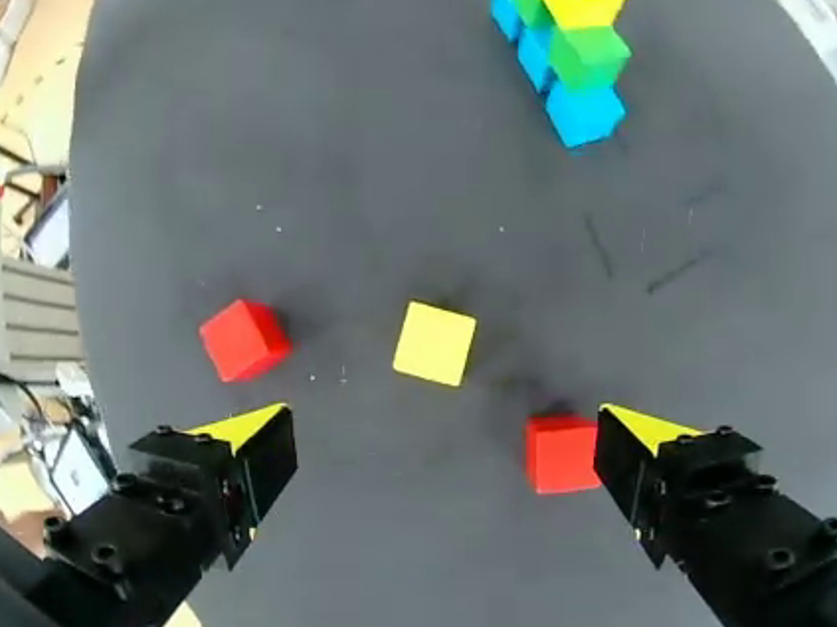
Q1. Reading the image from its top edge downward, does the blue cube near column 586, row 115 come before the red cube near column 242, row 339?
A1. yes

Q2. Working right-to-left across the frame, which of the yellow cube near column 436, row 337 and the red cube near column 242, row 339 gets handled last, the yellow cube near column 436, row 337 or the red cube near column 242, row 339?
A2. the red cube

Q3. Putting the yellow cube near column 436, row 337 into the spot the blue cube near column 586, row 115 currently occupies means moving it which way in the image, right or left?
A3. right

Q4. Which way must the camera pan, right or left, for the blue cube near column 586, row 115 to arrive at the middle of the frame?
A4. right

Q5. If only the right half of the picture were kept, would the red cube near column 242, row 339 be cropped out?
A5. yes

